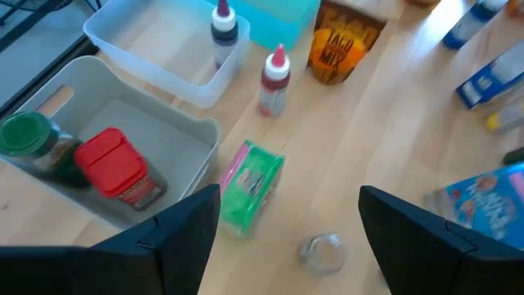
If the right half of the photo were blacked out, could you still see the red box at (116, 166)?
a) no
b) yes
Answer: b) yes
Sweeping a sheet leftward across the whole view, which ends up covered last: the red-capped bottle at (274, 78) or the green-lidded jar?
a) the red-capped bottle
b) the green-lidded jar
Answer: b) the green-lidded jar
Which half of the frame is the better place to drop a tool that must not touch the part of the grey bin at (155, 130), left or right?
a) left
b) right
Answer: b) right
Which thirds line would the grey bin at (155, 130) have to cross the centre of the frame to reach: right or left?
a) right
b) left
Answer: a) right
